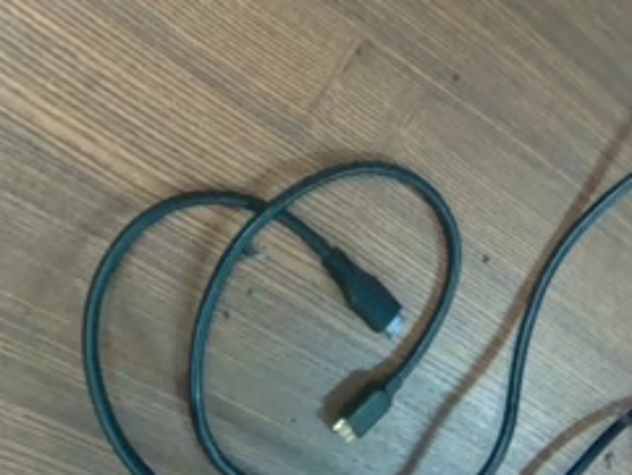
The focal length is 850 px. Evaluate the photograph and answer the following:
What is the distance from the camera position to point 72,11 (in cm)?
28.6

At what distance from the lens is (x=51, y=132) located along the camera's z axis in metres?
0.29

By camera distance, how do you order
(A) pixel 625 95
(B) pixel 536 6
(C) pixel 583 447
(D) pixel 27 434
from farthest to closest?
(C) pixel 583 447 → (A) pixel 625 95 → (B) pixel 536 6 → (D) pixel 27 434

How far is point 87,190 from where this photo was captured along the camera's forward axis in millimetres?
301

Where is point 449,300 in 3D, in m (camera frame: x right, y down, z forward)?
(0.057, 0.026, 0.369)

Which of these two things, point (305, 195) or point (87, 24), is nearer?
point (87, 24)

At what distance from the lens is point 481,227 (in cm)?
37.2

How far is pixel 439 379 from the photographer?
37.9 centimetres

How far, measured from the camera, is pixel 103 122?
29.9 centimetres

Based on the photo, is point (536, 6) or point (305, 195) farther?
point (536, 6)

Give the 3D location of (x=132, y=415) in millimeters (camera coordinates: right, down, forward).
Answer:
(-69, 67, 326)

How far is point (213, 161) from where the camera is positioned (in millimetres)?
318

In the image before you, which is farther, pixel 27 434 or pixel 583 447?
pixel 583 447

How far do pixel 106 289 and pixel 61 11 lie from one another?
100 mm

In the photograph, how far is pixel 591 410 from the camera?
418 millimetres

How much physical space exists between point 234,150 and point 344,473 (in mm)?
147

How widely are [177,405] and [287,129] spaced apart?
11.4 cm

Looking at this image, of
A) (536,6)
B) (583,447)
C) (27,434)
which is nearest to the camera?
(27,434)

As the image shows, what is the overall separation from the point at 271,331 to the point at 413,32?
0.13 m

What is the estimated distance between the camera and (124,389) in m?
0.32

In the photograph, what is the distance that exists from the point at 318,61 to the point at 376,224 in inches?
2.80

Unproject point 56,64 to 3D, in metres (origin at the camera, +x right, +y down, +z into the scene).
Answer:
(-0.090, -0.060, 0.288)
